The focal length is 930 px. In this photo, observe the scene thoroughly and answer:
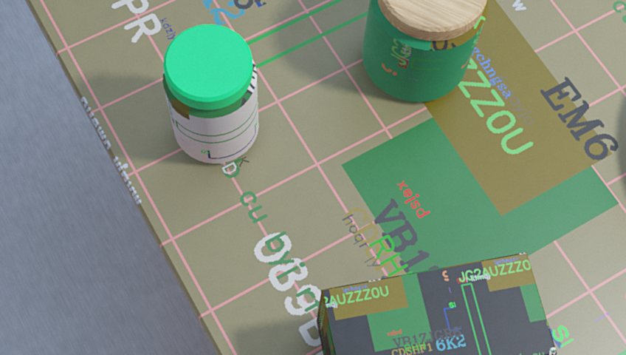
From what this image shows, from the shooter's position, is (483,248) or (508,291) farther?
(483,248)

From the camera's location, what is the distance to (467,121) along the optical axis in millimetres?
685

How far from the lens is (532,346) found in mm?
544

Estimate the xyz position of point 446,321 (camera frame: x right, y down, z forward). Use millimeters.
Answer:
(78, 84, 548)

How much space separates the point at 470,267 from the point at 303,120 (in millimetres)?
183

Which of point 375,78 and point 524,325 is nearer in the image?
point 524,325

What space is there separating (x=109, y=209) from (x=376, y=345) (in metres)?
0.86

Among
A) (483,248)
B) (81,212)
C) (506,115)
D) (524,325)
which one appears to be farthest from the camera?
(81,212)

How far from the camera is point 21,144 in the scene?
136.8 cm

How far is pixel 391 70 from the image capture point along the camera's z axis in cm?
65.4

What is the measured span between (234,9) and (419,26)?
175 mm

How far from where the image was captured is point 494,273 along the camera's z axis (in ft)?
1.84

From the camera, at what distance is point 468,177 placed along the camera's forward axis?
26.26 inches

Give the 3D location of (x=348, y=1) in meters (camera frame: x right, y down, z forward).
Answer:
(0.027, -0.136, 0.722)

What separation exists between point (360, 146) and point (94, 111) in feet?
0.64

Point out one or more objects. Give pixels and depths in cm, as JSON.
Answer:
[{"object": "jar", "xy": [211, 92], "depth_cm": 57.8}]

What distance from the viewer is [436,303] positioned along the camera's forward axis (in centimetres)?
55.2

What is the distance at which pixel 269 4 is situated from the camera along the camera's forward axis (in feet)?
2.36
